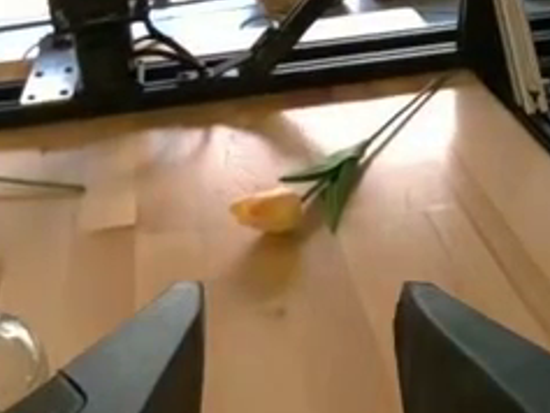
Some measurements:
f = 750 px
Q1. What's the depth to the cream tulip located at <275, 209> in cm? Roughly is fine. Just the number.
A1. 53

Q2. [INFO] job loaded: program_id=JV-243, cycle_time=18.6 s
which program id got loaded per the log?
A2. JV-243

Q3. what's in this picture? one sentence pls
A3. A pale orange-yellow tulip with green leaves lies on a light wooden surface in front of two dark gripper fingers.

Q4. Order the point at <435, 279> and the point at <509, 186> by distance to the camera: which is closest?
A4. point at <435, 279>

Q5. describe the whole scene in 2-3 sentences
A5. A wrist camera looks over a light wood tabletop with a yellowish tulip lying on it, and the gripper's two dark fingers show at the bottom. Part of a thin green stem and the edge of a clear, rounded object are visible on the left. Black framing and some dark hardware with cables run along the back, with bright light reflecting off the wood.

